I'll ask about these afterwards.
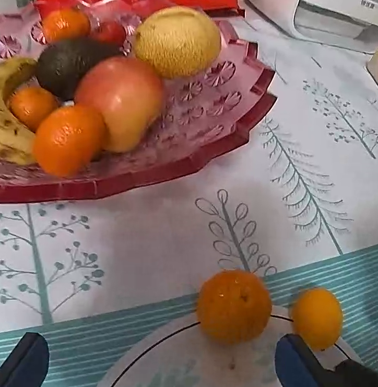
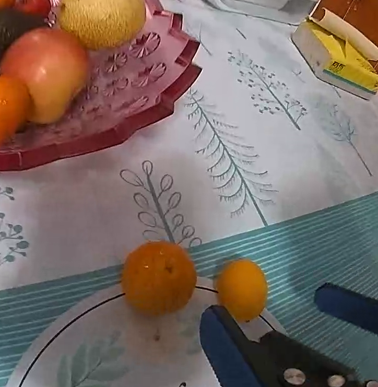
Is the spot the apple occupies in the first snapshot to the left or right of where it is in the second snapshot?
Right.
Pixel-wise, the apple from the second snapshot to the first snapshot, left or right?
Right.
